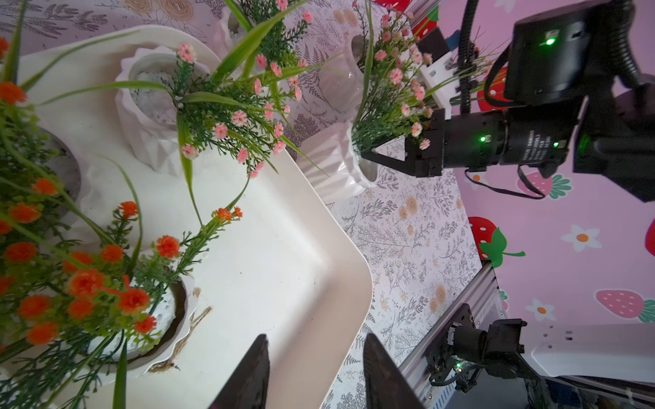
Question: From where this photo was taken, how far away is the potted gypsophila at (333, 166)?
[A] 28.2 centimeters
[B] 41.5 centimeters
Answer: [A] 28.2 centimeters

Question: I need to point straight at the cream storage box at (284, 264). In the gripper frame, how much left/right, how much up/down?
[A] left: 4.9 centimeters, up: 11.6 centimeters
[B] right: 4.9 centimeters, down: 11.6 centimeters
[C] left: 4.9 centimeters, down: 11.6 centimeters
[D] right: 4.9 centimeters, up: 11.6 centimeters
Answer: [C] left: 4.9 centimeters, down: 11.6 centimeters

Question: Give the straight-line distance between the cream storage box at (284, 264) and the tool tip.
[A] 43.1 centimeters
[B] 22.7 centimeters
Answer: [B] 22.7 centimeters

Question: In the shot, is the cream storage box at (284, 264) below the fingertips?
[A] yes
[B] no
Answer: [B] no

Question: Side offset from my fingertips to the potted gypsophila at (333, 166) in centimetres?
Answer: right: 1.7 centimeters

